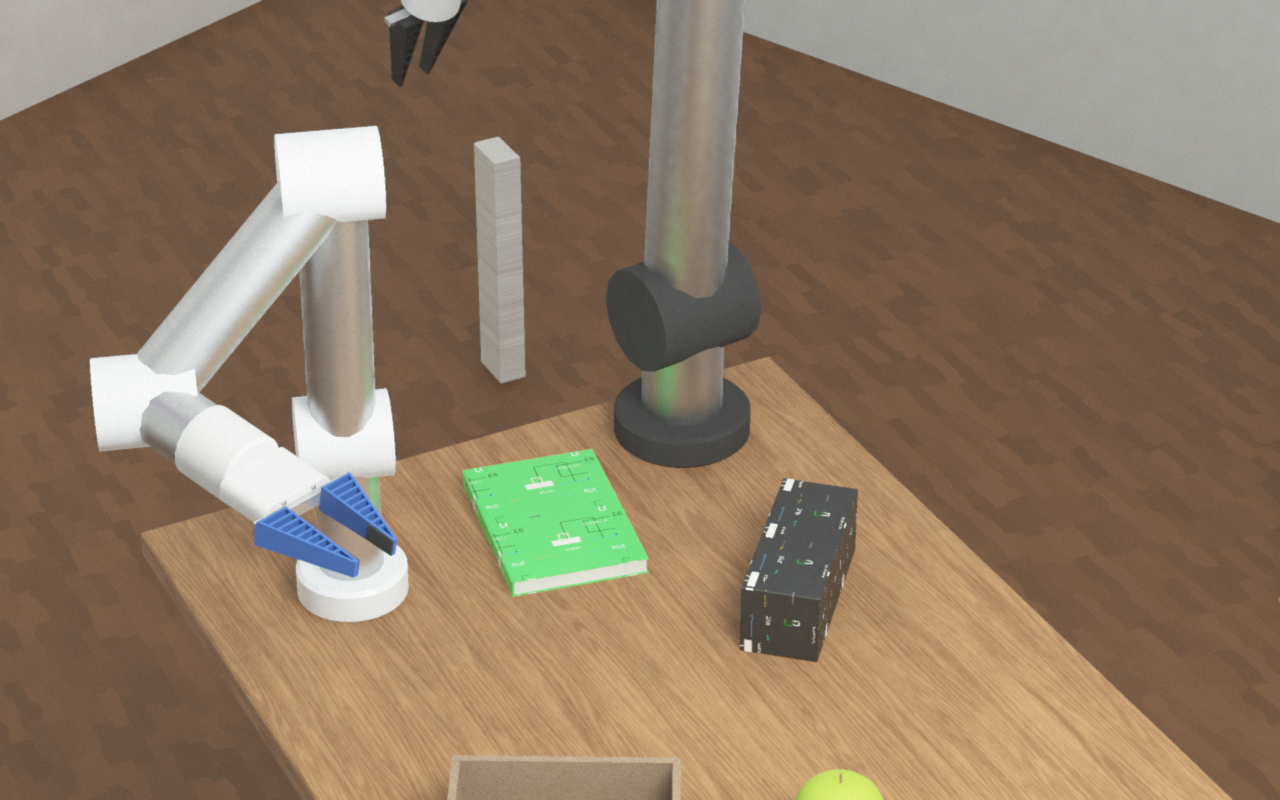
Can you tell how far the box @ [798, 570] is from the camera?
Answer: 9.1ft
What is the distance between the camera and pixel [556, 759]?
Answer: 8.4ft
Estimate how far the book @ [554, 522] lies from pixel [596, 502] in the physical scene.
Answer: 0.2ft
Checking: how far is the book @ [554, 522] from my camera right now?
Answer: 9.6ft
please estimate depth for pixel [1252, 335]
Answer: 15.7ft
